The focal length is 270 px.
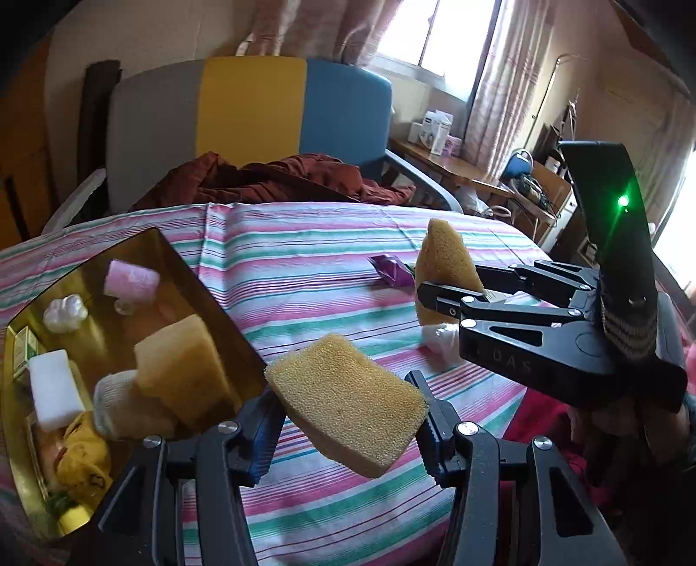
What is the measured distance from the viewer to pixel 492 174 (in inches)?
53.54

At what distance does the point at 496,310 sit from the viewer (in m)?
0.12

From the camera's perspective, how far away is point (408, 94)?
1.08 m

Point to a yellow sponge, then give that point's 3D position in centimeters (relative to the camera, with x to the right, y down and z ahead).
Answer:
[348,412], at (0.1, 3.5, 8.2)

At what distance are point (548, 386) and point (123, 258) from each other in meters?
0.42

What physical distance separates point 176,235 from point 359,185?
18.16 inches

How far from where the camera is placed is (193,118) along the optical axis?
24.72 inches

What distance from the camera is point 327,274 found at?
1.165ft

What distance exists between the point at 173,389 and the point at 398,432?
0.14 m

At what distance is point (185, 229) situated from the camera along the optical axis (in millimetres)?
359

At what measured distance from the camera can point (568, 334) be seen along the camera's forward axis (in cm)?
8.6

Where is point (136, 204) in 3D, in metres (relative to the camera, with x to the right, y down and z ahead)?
(-0.476, -0.228, 0.436)

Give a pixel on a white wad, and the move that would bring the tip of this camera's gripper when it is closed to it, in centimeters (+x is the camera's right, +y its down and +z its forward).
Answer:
(440,337), offset (10.5, 0.2, 15.5)

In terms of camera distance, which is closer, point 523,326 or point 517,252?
point 523,326

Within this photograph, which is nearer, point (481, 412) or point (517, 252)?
point (481, 412)

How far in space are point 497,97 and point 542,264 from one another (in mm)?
1556

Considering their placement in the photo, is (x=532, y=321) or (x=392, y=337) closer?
(x=532, y=321)

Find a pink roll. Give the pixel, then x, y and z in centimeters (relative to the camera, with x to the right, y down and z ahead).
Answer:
[130,276], at (-22.3, -2.9, 20.8)

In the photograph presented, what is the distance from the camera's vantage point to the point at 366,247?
0.42m

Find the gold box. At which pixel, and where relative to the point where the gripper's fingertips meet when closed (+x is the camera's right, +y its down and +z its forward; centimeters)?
[191,278], offset (-15.4, -6.1, 10.2)

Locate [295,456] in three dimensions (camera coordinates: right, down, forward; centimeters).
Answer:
(-4.1, 12.2, 18.8)

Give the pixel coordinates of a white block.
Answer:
[54, 389]
